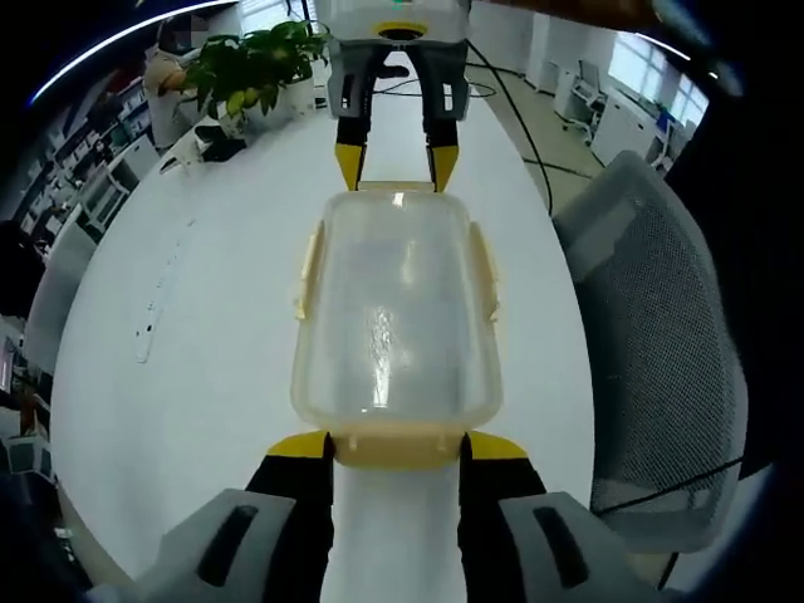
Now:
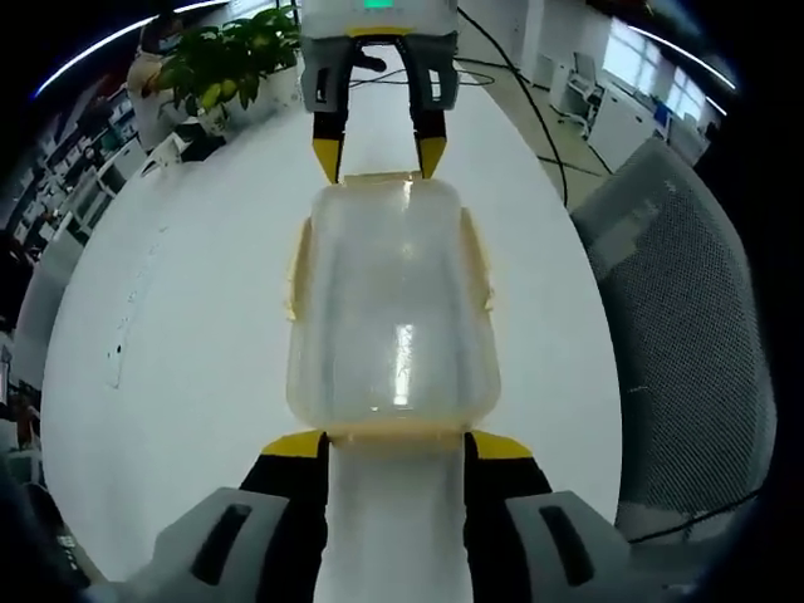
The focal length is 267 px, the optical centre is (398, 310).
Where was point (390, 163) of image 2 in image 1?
[400, 173]
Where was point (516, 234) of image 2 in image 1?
[502, 237]
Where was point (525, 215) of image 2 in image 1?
[512, 221]
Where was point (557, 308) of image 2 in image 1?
[533, 298]
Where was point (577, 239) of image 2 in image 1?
[557, 242]
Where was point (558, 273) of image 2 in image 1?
[536, 270]
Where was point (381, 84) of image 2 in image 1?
[391, 95]
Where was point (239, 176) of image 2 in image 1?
[262, 179]
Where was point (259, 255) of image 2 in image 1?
[286, 249]
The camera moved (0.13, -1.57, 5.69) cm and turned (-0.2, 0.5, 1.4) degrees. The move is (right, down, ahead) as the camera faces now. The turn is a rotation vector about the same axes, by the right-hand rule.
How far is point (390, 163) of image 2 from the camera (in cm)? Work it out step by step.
Match in image 1: (400, 173)
Lens distortion: too large to triangulate
Estimated depth ≈ 31.4 cm
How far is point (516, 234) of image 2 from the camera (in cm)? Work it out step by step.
Match in image 1: (502, 237)
Lens distortion: too large to triangulate
Estimated depth ≈ 25.6 cm
